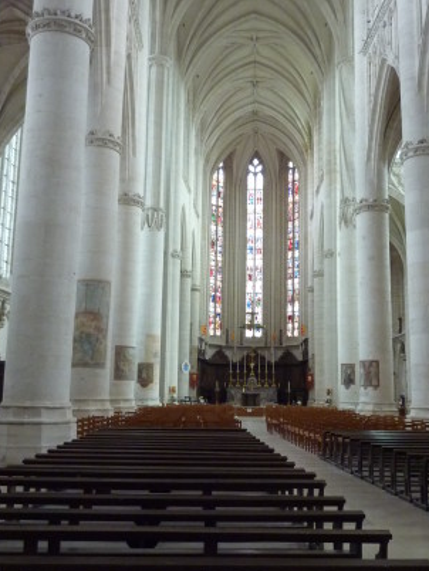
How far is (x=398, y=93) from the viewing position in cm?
2501

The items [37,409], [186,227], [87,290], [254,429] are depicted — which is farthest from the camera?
[186,227]

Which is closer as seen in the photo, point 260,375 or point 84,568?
point 84,568

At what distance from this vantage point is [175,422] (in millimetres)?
18298

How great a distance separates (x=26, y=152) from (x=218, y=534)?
398 inches

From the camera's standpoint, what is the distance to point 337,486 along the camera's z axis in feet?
33.5

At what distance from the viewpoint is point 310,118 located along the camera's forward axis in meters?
49.0

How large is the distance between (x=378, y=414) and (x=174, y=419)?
26.8 ft

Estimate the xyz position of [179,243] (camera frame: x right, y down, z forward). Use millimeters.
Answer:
(-2050, -2485, 40154)

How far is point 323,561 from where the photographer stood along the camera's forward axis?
3260 millimetres

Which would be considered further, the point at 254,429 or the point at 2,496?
the point at 254,429

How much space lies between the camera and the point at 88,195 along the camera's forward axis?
18114 mm

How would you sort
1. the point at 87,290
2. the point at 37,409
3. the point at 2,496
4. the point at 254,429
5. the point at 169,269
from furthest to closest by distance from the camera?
1. the point at 169,269
2. the point at 254,429
3. the point at 87,290
4. the point at 37,409
5. the point at 2,496

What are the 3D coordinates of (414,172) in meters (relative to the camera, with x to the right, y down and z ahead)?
(5.71, -3.23, 19.16)

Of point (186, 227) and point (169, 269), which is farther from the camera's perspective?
point (186, 227)

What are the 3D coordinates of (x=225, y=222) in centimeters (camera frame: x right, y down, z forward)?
(100, -588, 6289)

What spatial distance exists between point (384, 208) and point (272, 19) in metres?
21.1

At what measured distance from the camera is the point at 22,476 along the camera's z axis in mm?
5799

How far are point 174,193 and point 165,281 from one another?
4.87m

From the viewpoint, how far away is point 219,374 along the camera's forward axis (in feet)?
188

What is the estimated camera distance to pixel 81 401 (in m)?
16.4

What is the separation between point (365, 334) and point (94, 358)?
12032mm

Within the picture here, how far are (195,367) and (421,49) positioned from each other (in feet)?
112
